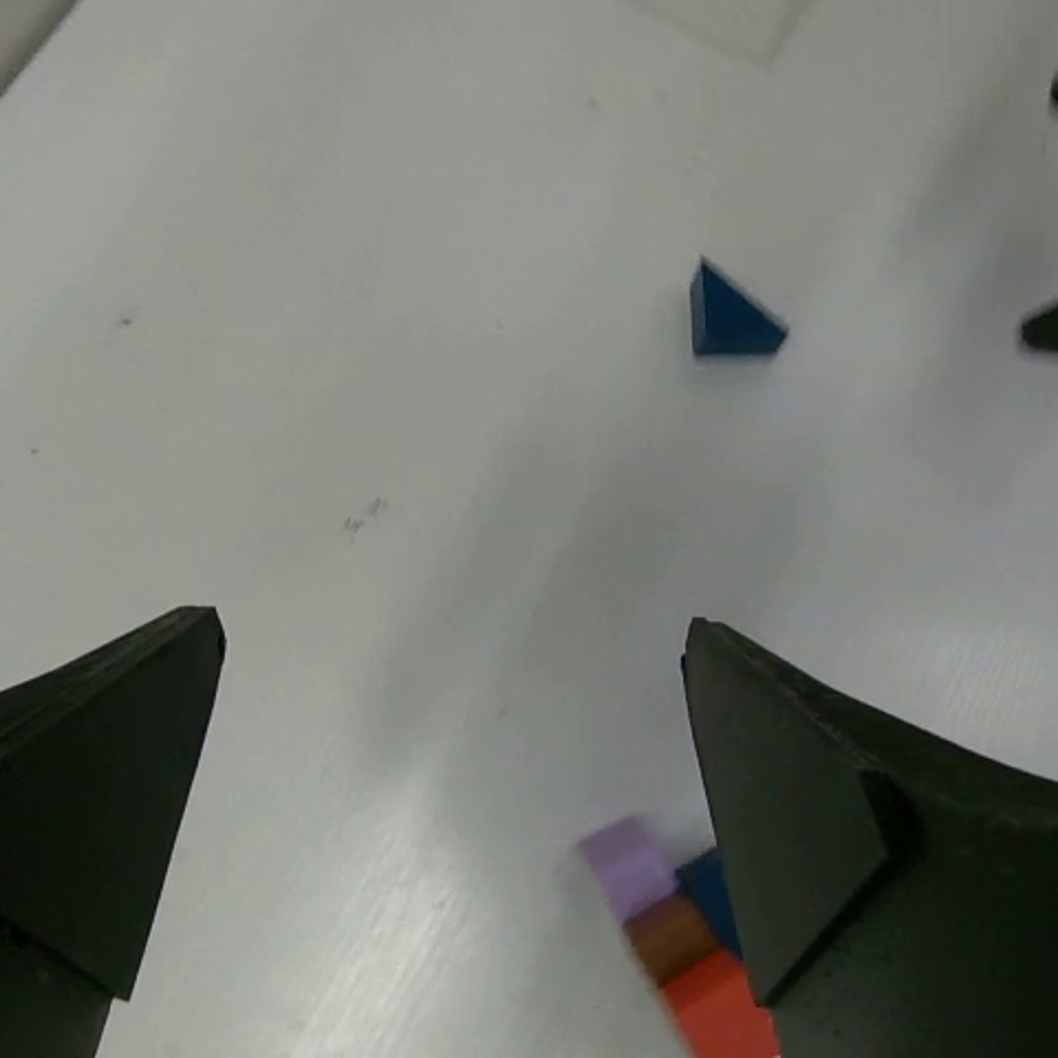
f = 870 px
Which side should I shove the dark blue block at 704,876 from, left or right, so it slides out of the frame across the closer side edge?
Left

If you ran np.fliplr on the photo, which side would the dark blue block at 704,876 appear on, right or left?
Left

